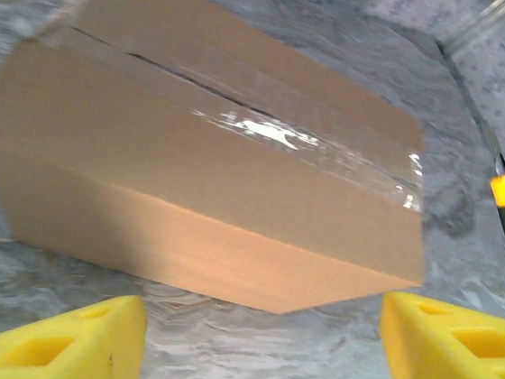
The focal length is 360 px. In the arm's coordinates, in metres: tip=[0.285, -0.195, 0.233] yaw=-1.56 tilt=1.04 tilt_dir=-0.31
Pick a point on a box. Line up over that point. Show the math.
Box: pixel (158, 143)
Spot straight below the gripper: (194, 333)
Error right in the image ≈ -0.025 m
Error up in the image ≈ 0.079 m
Image right, in the arm's axes = (cos(yaw), sin(yaw)) = (cos(-1.56), sin(-1.56)) = (0.011, -1.000)
Image up, in the arm's axes = (-sin(yaw), cos(yaw)) = (1.000, 0.011)
Move = error right * image right + error up * image up = -0.025 * (0.011, -1.000) + 0.079 * (1.000, 0.011) = (0.079, 0.026) m
New position = tip + move = (0.285, -0.195) + (0.079, 0.026) = (0.364, -0.169) m
Length of the move = sqrt(0.079^2 + 0.026^2) = 0.083 m
Lined up to begin with (within 0.02 m)? 0.083 >= 0.02, so no
